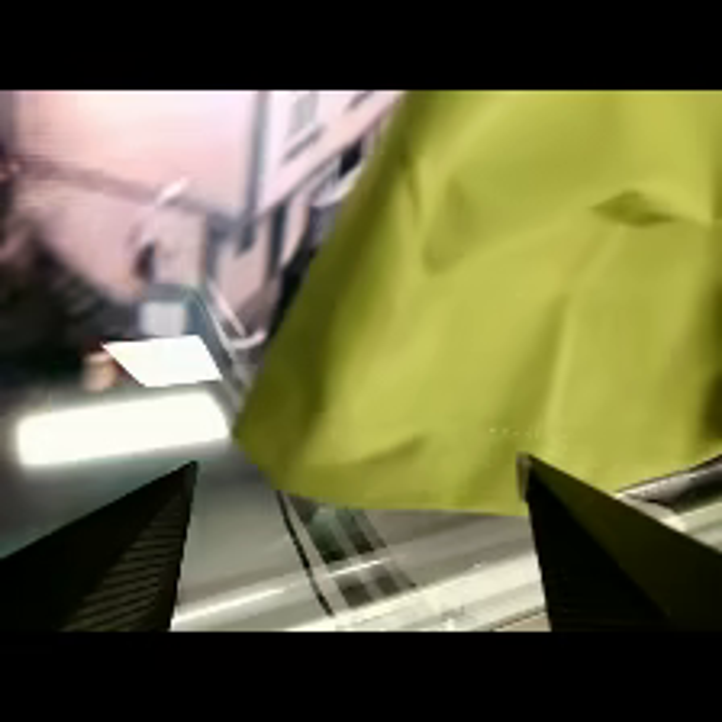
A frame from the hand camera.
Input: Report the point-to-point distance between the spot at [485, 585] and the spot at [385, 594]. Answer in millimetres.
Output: approximately 43 mm
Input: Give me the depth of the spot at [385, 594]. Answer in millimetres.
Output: approximately 251 mm
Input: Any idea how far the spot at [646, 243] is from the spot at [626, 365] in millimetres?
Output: approximately 43 mm
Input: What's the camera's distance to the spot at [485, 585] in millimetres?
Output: approximately 273 mm
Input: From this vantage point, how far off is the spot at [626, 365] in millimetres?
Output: approximately 237 mm
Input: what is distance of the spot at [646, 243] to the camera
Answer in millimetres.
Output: approximately 210 mm
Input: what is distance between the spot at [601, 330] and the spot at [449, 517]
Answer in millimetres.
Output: approximately 73 mm
